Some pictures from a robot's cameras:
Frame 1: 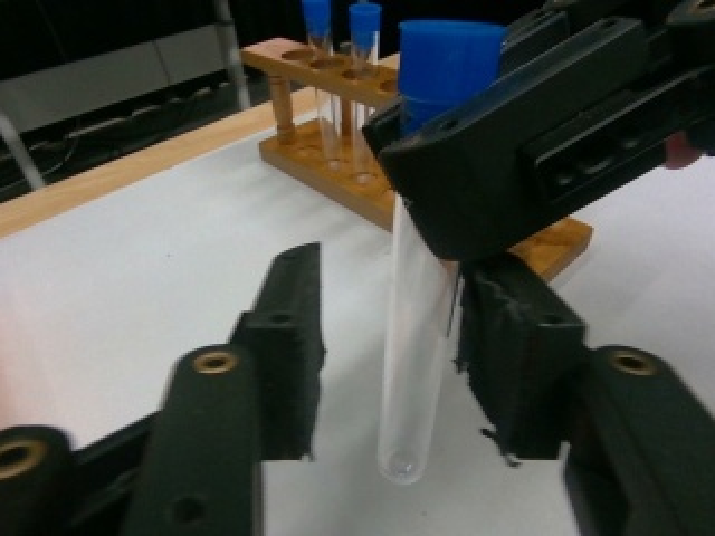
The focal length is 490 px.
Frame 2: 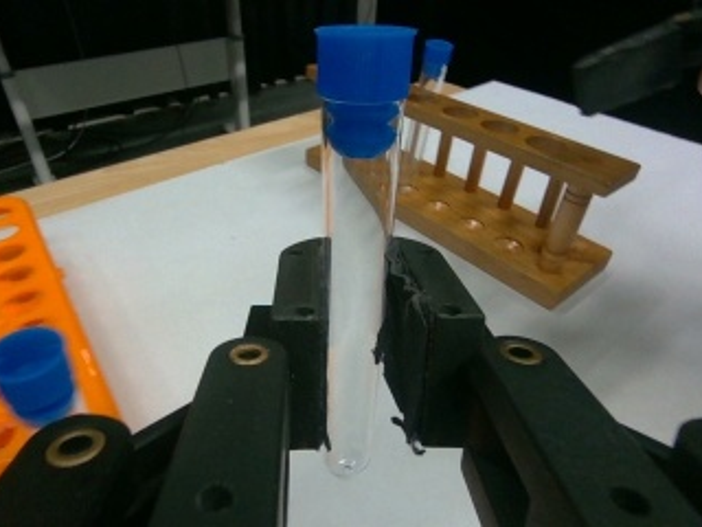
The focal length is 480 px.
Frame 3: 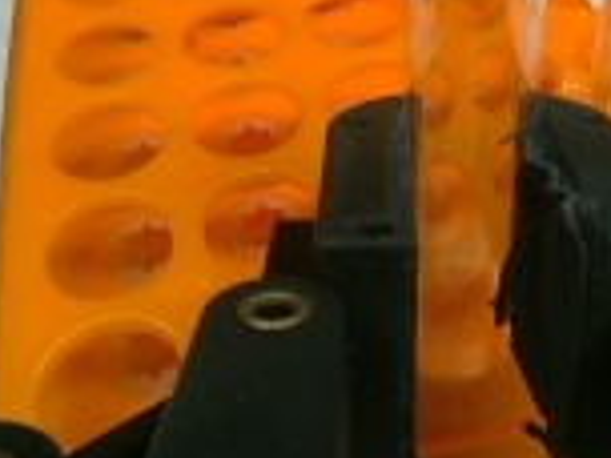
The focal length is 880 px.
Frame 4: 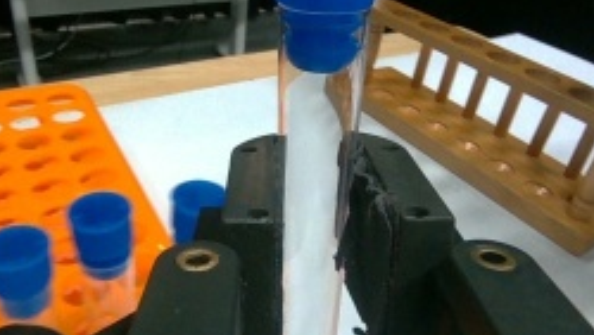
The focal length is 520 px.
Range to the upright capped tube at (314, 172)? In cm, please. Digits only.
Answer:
7.9
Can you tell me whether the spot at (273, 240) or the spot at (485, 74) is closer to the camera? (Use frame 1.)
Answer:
spot at (485, 74)
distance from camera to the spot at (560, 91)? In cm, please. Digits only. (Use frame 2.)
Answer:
110.7
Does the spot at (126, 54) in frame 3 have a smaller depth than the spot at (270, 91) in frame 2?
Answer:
yes
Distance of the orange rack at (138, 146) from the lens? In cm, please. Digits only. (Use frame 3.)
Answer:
14.7
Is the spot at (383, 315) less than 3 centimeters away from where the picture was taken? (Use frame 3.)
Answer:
no
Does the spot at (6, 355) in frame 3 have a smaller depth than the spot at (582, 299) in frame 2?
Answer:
yes
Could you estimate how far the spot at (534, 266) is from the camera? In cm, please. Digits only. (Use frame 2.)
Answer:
30.2
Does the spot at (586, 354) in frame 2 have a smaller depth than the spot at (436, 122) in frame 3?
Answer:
no
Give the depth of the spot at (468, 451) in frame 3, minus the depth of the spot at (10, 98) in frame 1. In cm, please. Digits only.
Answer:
-127.4
